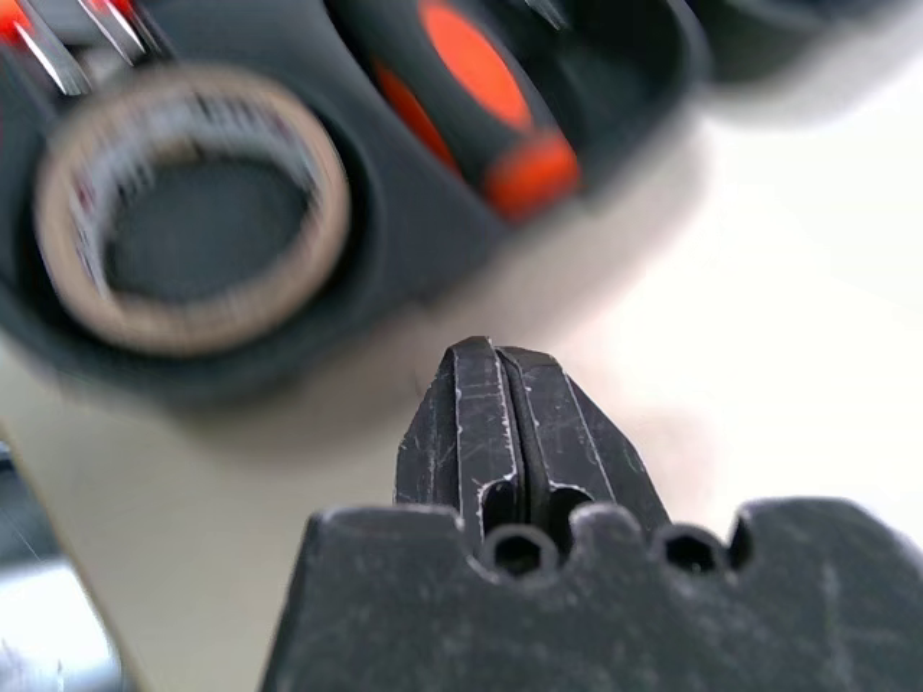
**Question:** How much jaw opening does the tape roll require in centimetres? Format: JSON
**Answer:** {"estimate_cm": 5.9}

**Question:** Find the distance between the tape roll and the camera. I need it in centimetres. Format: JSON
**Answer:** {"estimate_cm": 11.9}

